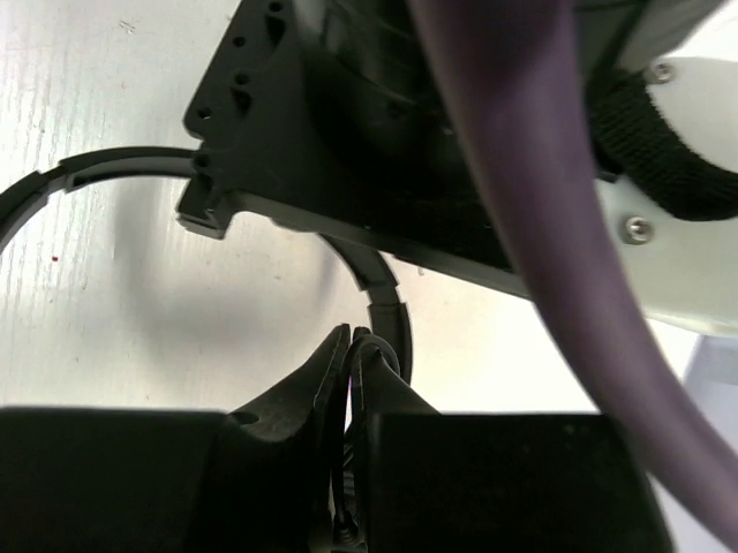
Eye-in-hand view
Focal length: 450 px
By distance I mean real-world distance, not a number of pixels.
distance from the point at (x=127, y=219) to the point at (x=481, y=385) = 25.0 centimeters
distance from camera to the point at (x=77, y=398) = 23.1 centimeters
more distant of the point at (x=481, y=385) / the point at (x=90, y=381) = the point at (x=481, y=385)
